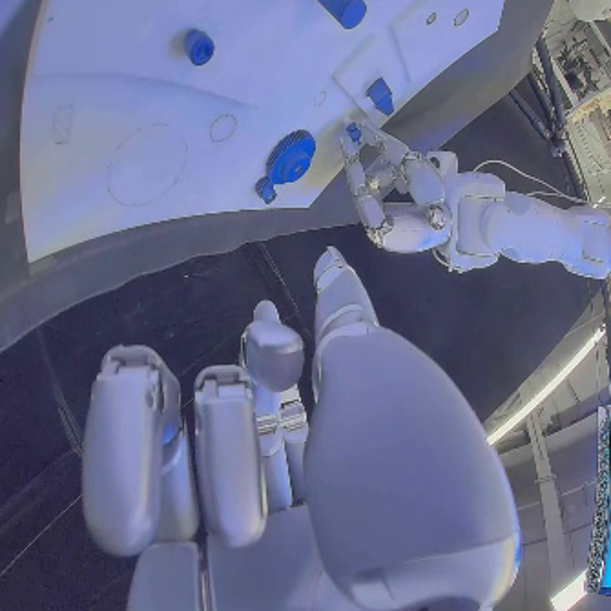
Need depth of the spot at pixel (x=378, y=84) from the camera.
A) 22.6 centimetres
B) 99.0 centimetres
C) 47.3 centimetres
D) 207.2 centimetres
A
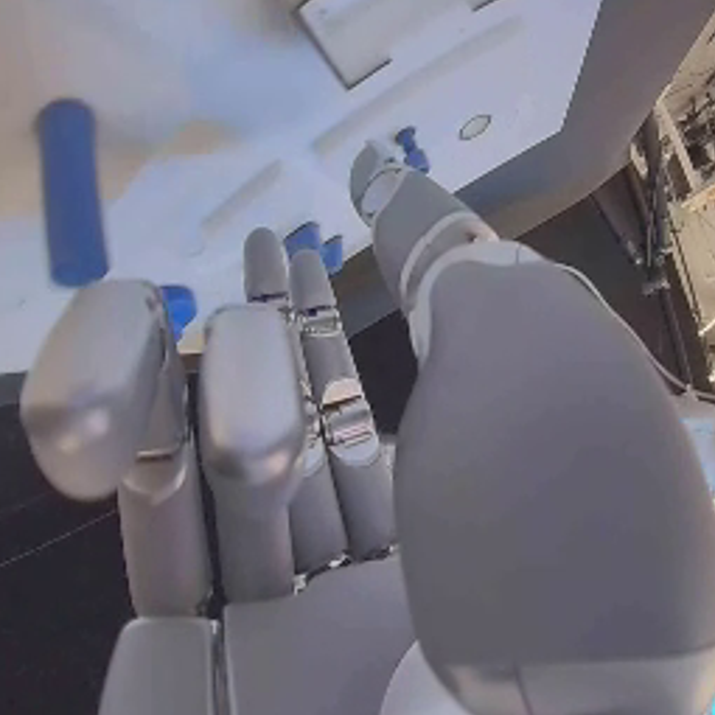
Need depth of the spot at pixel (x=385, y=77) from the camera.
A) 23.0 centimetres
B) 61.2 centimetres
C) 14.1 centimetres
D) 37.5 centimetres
C
